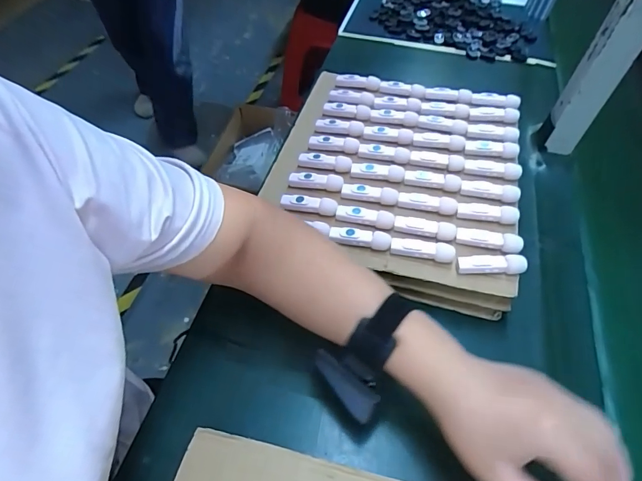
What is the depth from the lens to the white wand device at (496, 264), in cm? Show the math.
Opposite edges: (456, 264), (527, 264)
Real size parallel to the image plane ≈ 7.2 cm
Size in pixels = 527 - 456 = 71 px
Focal length ≈ 410 px
Depth = focal length × real size / size in pixels = 410 × 7.2 / 71 = 41.6 cm
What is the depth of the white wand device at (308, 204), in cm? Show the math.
Opposite edges: (280, 200), (337, 208)
Real size parallel to the image plane ≈ 6.5 cm
Size in pixels = √((337 - 280)² + (208 - 200)²) = 58 px
Depth = focal length × real size / size in pixels = 410 × 6.5 / 58 = 45.9 cm
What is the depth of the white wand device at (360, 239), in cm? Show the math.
Opposite edges: (329, 232), (391, 243)
Real size parallel to the image plane ≈ 6.7 cm
Size in pixels = √((391 - 329)² + (243 - 232)²) = 63 px
Depth = focal length × real size / size in pixels = 410 × 6.7 / 63 = 43.6 cm
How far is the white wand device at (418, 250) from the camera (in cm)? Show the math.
Opposite edges: (390, 243), (455, 255)
Real size parallel to the image plane ≈ 6.9 cm
Size in pixels = √((455 - 390)² + (255 - 243)²) = 66 px
Depth = focal length × real size / size in pixels = 410 × 6.9 / 66 = 42.9 cm
